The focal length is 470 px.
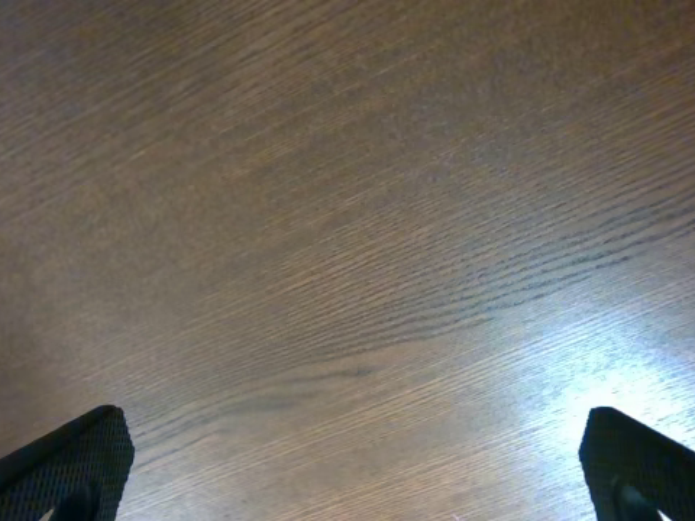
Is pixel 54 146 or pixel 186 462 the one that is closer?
pixel 54 146

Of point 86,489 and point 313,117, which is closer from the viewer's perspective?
point 86,489

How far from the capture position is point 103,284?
0.277 metres

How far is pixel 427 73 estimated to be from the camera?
0.788 feet

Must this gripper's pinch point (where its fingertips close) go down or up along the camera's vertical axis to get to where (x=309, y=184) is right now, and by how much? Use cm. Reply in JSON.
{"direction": "up", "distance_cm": 7.6}

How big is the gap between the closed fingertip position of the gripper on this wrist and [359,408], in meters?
0.197

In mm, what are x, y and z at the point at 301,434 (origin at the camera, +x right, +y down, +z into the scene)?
(-28, 108, 290)

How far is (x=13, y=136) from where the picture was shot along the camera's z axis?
0.261 metres

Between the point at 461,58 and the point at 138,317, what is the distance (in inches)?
9.13

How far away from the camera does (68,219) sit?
0.269m

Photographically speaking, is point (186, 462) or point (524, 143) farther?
point (186, 462)

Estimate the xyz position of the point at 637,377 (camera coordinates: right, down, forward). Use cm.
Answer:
(16.9, 6.8, 26.9)

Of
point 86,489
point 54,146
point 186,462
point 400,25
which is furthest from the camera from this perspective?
point 186,462

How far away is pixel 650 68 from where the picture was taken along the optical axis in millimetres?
233

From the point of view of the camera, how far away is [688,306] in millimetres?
258

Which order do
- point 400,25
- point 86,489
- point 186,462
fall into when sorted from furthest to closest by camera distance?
point 186,462 → point 400,25 → point 86,489

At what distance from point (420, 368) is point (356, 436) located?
0.059 meters

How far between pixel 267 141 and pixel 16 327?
19.3 cm

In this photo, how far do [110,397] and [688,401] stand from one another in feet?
1.141

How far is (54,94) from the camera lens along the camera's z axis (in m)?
0.254

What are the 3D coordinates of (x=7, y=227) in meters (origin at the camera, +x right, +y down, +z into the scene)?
(-0.197, -0.019, 0.273)

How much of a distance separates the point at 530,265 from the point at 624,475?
0.191 metres

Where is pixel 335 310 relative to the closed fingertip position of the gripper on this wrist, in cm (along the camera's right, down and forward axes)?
(-0.8, -0.6, 17.6)

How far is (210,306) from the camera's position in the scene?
27.6 cm

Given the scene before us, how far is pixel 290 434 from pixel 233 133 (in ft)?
0.597

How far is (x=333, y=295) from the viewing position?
0.270 metres

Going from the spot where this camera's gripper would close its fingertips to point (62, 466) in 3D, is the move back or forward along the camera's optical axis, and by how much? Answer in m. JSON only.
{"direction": "back", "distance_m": 0.020}
